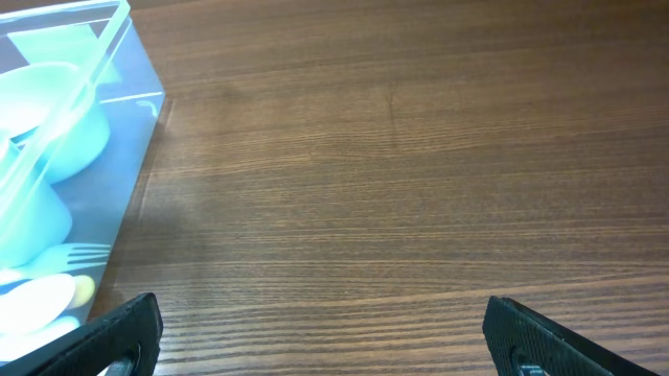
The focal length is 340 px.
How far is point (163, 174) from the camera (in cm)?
30.2
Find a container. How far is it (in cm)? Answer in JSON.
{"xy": [82, 95], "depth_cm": 23.1}
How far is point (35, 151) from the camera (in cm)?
18.8
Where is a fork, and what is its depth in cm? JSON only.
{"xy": [59, 260], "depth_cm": 22.3}
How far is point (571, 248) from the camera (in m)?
0.22
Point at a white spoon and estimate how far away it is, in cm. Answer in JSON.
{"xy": [36, 302], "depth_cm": 20.8}
